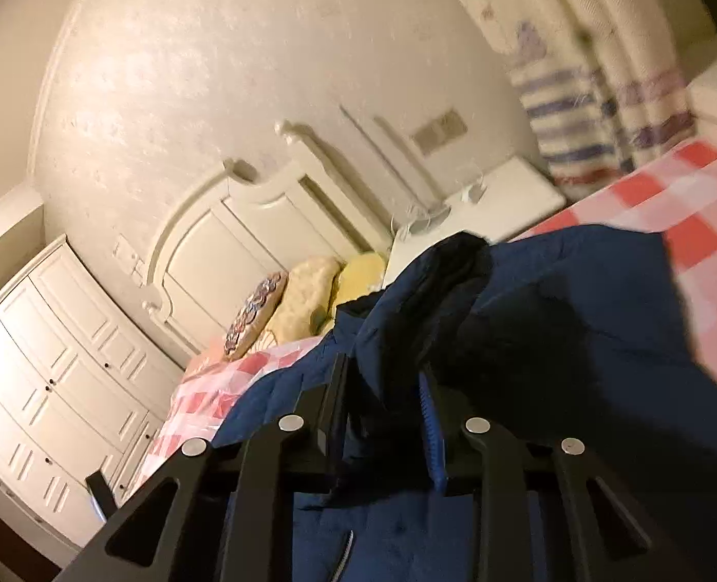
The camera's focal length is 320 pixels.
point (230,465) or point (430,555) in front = point (230,465)
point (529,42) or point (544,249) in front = point (544,249)
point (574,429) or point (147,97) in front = point (574,429)
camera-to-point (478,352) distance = 0.200 m
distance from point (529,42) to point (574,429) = 0.723 m
